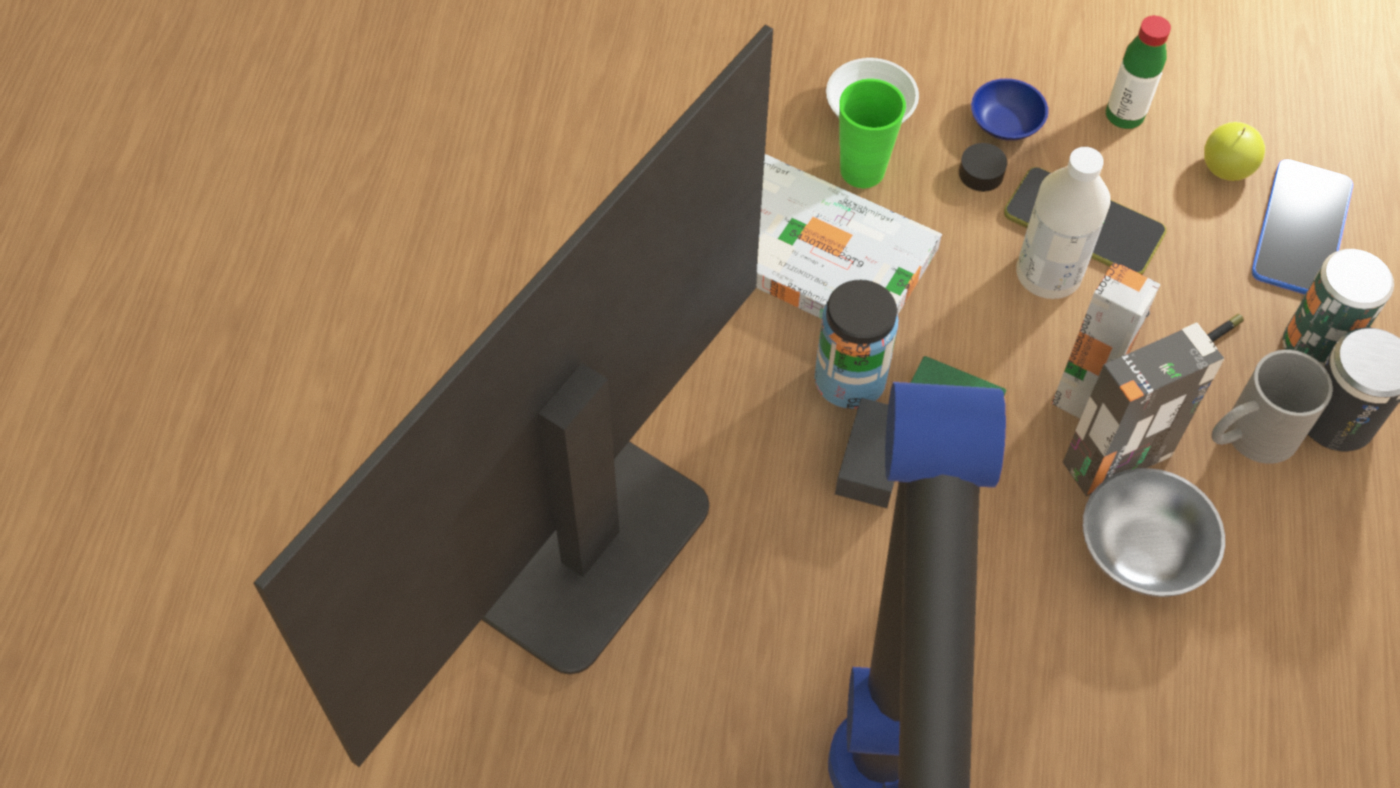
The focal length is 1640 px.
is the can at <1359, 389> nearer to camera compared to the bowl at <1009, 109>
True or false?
true

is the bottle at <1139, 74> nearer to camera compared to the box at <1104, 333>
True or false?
false

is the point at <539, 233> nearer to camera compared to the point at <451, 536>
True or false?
false

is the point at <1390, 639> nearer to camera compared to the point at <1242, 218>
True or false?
true

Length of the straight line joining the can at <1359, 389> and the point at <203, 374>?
1.08 meters

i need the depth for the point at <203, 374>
1.59 meters

